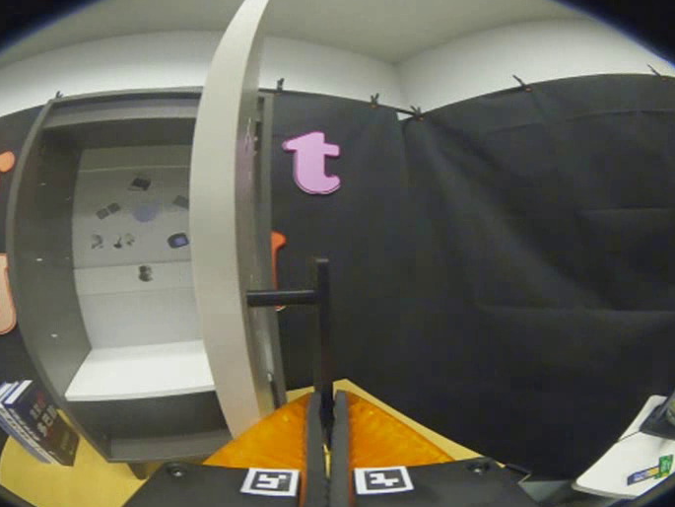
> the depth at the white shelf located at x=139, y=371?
About 51.8 centimetres from the camera.
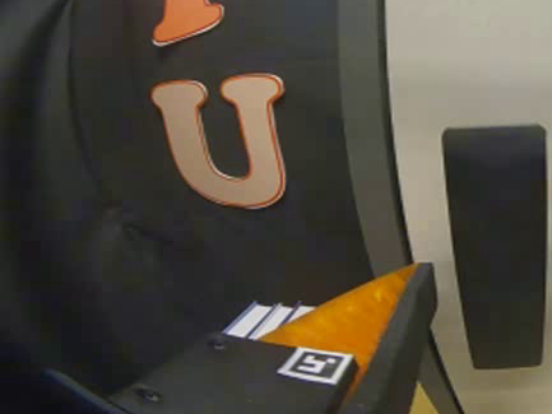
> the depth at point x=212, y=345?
About 10.5 centimetres from the camera.
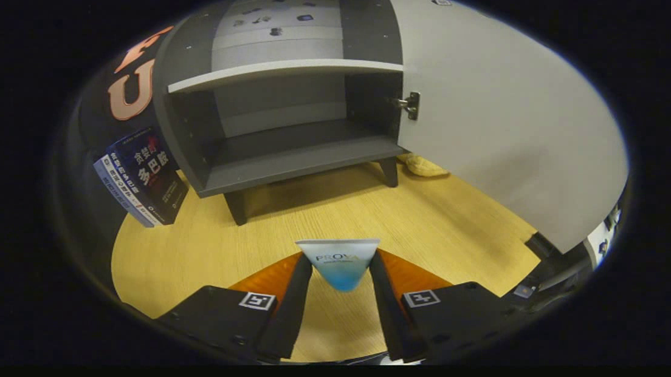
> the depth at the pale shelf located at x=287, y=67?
About 24.4 centimetres from the camera.
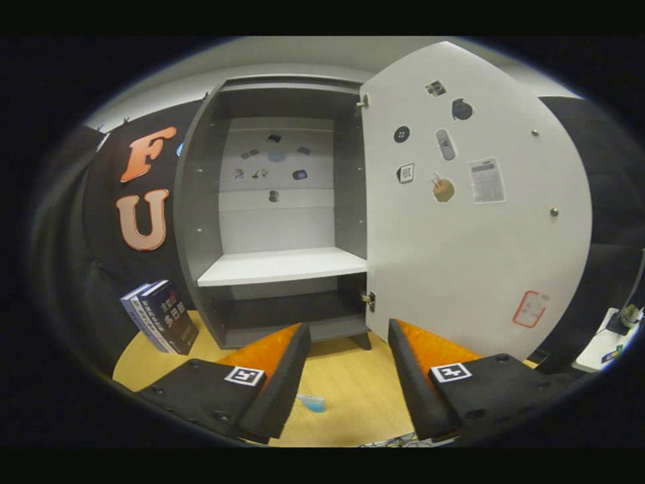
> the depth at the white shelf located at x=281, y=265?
About 51.7 centimetres from the camera.
